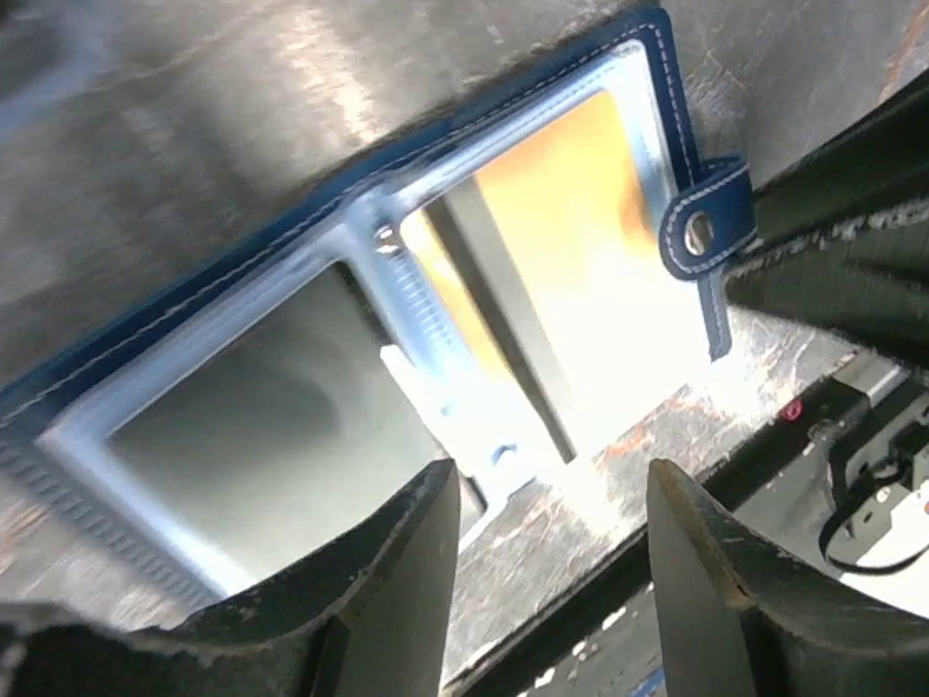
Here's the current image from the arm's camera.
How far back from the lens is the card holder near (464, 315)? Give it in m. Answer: It's about 0.163 meters away.
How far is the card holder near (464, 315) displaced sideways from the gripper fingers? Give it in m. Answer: About 0.020 meters to the left.
